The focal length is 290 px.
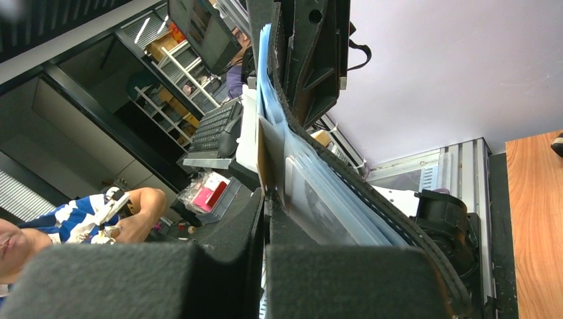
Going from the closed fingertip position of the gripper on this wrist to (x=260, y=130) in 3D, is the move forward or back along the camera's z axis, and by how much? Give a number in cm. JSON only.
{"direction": "back", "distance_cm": 3.8}

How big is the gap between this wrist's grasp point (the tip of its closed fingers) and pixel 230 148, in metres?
0.45

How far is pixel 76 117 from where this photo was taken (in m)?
3.70

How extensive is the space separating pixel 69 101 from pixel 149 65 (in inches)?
46.33

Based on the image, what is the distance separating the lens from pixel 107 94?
425.5 centimetres

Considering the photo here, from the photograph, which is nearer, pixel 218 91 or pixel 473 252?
pixel 473 252

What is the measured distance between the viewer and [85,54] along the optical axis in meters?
4.05

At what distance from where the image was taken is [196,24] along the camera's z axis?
24.88 inches

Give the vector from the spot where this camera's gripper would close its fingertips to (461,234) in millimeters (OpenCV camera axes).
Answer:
(256, 86, 238)

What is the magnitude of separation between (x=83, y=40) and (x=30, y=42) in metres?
0.55

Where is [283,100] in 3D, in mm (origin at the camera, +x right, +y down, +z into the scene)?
(2, -22, 111)

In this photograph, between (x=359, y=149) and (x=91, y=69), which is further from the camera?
(x=91, y=69)

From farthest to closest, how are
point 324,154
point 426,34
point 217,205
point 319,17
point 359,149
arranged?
point 217,205, point 359,149, point 426,34, point 319,17, point 324,154

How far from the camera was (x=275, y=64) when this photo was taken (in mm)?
123

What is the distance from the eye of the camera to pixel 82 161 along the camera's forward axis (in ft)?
12.84

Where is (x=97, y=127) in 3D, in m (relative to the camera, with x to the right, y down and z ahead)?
(-2.365, -0.399, 3.706)

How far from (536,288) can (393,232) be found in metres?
0.47

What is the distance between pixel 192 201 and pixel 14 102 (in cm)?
263.7

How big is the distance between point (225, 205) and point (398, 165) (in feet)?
10.27

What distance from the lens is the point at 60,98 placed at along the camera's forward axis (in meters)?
3.59

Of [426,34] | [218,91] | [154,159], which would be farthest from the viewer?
[218,91]

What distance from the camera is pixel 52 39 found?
11.224ft

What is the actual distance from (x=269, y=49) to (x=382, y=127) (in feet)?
2.15

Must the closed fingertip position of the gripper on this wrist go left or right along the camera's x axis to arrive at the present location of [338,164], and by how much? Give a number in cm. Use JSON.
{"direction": "right", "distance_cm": 2.5}

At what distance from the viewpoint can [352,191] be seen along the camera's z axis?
0.09 meters

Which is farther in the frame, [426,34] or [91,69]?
[91,69]

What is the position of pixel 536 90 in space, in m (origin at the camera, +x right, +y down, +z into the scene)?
(0.474, -0.125, 0.522)
